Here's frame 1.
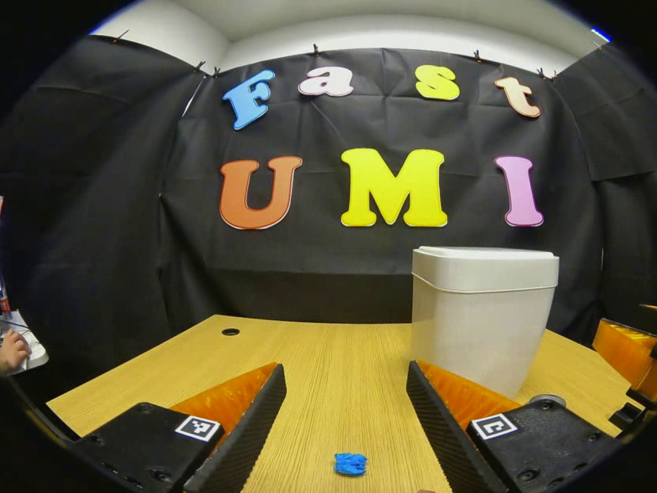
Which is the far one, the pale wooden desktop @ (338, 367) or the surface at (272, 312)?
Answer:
the surface at (272, 312)
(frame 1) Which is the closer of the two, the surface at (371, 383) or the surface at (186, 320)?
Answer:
the surface at (371, 383)
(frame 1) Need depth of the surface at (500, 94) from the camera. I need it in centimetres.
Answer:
69.0 centimeters
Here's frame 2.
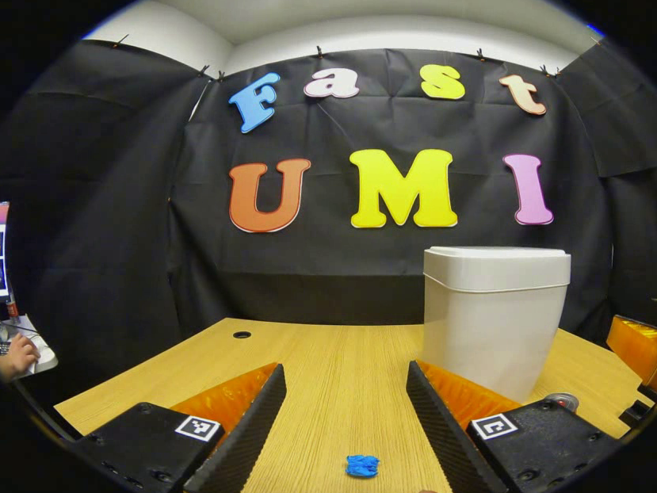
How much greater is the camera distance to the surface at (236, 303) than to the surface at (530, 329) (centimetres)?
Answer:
59.3 centimeters
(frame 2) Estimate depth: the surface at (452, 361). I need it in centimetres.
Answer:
25.6 centimeters
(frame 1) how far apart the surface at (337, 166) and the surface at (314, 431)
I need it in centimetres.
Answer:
78.9 centimeters
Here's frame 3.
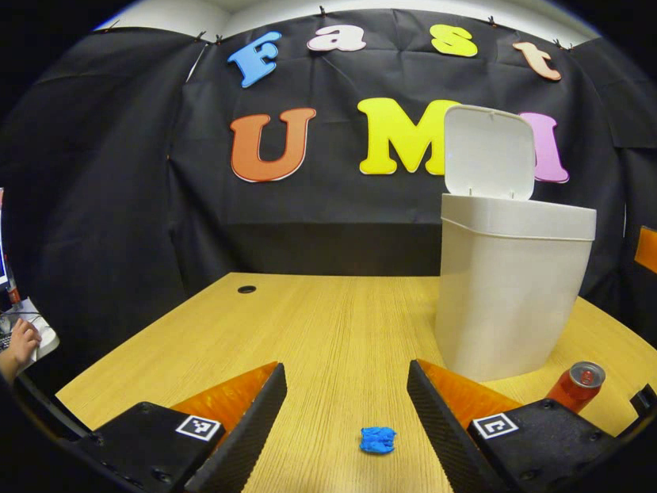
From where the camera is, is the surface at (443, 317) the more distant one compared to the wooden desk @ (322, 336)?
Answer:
nope
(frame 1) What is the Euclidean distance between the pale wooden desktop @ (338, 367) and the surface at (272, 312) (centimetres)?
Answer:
38.6 centimeters
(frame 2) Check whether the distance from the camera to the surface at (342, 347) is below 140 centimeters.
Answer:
yep
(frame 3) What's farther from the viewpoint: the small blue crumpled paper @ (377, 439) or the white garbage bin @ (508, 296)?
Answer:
the white garbage bin
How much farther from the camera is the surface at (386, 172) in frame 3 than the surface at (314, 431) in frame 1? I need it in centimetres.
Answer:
43.9 centimeters
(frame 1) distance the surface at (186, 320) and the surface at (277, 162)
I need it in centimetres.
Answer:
73.3 centimeters
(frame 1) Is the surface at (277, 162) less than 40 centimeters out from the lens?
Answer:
nope
